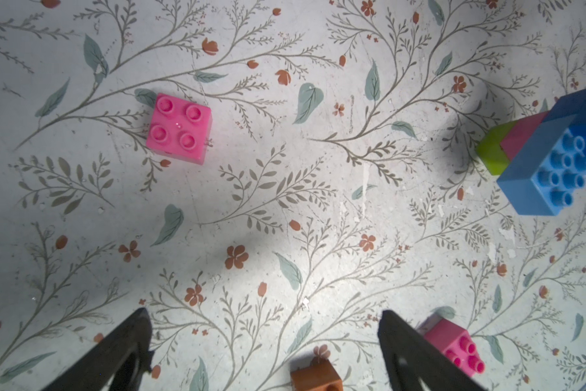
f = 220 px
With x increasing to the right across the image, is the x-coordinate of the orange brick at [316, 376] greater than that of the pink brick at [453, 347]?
no

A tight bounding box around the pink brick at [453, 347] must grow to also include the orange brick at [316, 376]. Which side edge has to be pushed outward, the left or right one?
left

